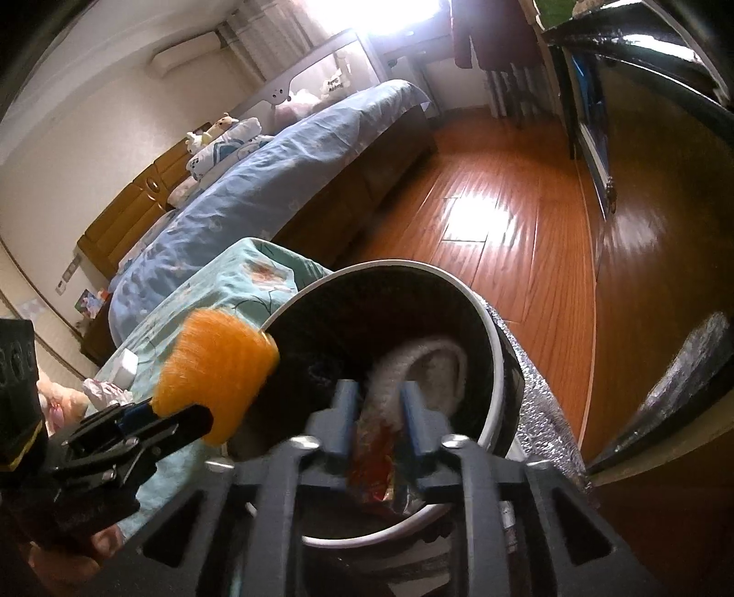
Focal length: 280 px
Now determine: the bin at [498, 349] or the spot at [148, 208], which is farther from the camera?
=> The spot at [148, 208]
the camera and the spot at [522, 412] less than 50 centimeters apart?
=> Yep
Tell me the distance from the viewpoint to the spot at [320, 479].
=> About 6.7 centimeters
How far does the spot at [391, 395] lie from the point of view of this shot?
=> About 22.0 centimeters
